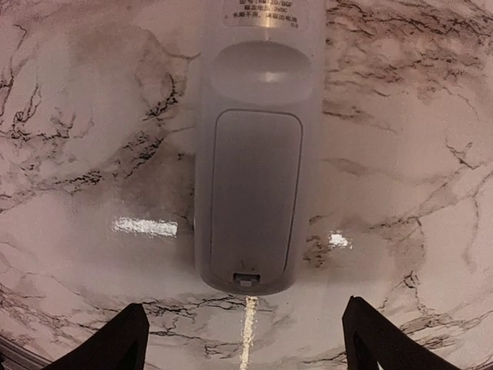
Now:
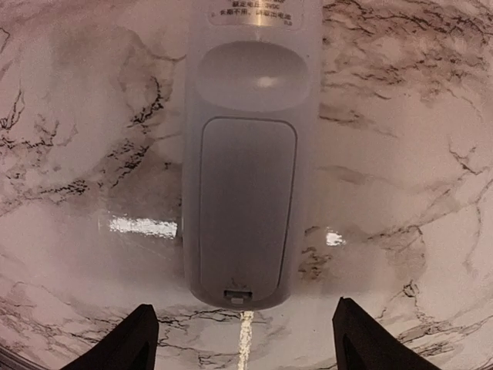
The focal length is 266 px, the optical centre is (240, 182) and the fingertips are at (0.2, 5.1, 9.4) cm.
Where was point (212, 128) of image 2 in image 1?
[225, 119]
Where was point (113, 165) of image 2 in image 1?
[128, 156]
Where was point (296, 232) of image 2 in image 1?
[301, 219]
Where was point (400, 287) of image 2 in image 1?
[400, 278]
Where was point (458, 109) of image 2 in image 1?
[454, 106]
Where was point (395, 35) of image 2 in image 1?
[394, 37]
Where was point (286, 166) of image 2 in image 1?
[293, 156]
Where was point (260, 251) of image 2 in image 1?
[269, 234]
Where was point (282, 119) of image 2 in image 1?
[289, 111]
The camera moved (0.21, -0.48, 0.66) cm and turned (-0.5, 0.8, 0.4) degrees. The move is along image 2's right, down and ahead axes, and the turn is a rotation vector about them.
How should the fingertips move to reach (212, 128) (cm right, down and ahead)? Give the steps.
In image 1: (225, 119)
Lens distortion: small
Corrected for the turn = (225, 119) rotated by (0.5, -0.8, -0.4) degrees = (221, 117)
Shift in y = 117 − 128 = -11 px
Pixels from centre = 117 − 182 = -65 px
Depth = (focal length × move down − pixels from centre × move ahead) / shift = (266 × (-0.48) − (-65) × 0.66) / (-11) = (-127.68 − (-42.9)) / (-11) = -84.78 / (-11) = 7.7 cm
Right of the camera = (x − centre x) × depth / focal length = (212 − 240) × 7.7 / 266 = -0.8 cm
Down from the camera = (y − centre y) × depth / focal length = (128 − 182) × 7.7 / 266 = -1.6 cm
From the fingertips = (right, down, depth) − fingertips = (-0.8, -1.6, 7.7) − (0.2, 5.1, 9.4) = (-1.0, -6.7, -1.7) cm
Between the fingers? no
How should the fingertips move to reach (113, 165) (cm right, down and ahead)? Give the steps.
In image 1: (128, 156)
Lens distortion: large, but it mostly cancels out here
Corrected for the turn = (128, 156) rotated by (0.5, -0.8, -0.4) degrees = (123, 154)
Shift in y = 154 − 165 = -11 px
Pixels from centre = 154 − 182 = -28 px
Depth = (focal length × move down − pixels from centre × move ahead) / shift = (266 × (-0.48) − (-28) × 0.66) / (-11) = (-127.68 − (-18.48)) / (-11) = -109.2 / (-11) = 9.9 cm
Right of the camera ≈ -5.1 cm
Down from the camera ≈ -0.7 cm
From the fingertips = (right, down, depth) − fingertips = (-5.1, -0.7, 9.9) − (0.2, 5.1, 9.4) = (-5.3, -5.8, 0.5) cm
Between the fingers? no
